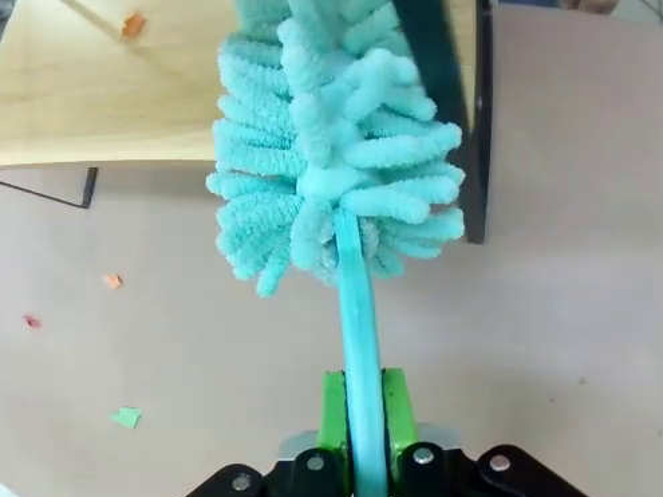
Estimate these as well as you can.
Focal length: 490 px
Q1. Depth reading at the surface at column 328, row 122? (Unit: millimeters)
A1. Roughly 139 millimeters.

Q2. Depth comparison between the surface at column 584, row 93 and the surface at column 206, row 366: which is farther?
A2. Farther: the surface at column 206, row 366

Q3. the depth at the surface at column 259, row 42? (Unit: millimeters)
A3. I'd say 151 millimeters.

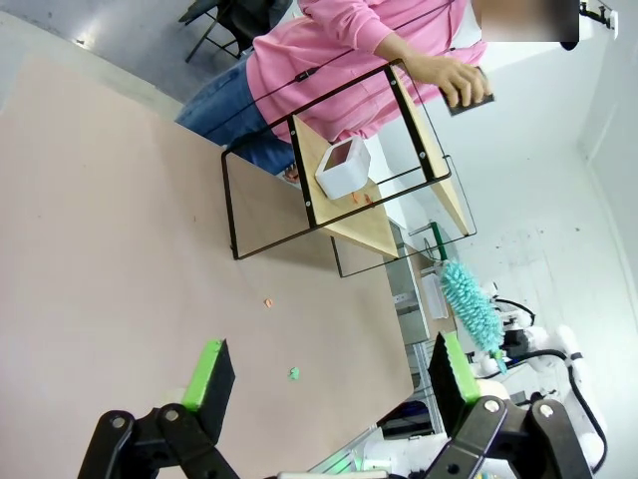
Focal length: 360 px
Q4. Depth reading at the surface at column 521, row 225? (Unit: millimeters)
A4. Roughly 3282 millimeters.

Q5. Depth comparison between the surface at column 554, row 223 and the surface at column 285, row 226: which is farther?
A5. Farther: the surface at column 554, row 223

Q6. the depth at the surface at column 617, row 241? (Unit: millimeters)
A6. I'd say 2720 millimeters.

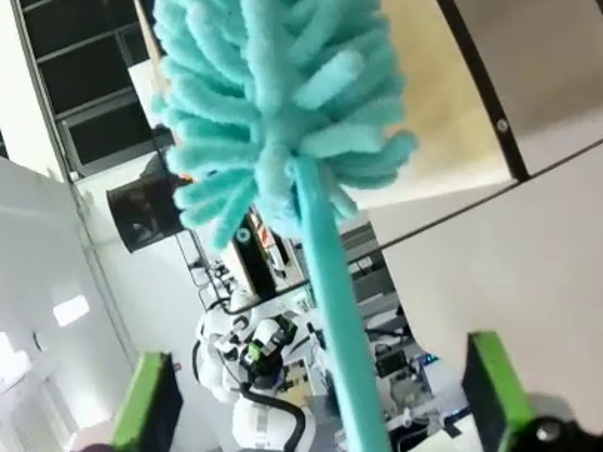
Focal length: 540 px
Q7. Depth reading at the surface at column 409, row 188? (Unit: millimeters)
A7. Roughly 478 millimeters.

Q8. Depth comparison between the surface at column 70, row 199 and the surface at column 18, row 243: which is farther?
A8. Farther: the surface at column 70, row 199

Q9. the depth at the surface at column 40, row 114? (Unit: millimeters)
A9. I'd say 5679 millimeters.

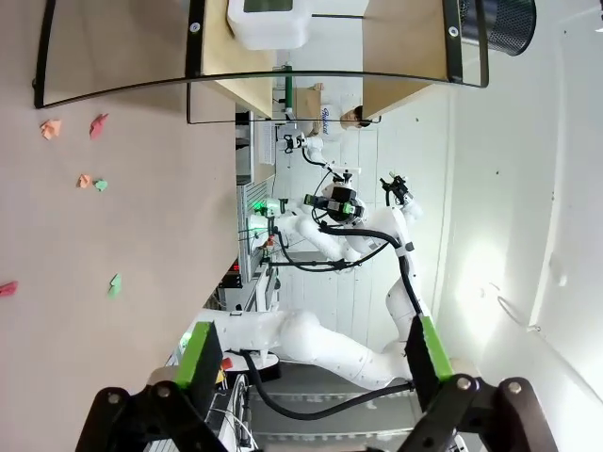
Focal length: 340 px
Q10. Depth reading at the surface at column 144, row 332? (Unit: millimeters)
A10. Roughly 414 millimeters.

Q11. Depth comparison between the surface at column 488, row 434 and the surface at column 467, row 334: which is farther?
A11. Farther: the surface at column 467, row 334

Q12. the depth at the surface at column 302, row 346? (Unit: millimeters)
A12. I'd say 877 millimeters.

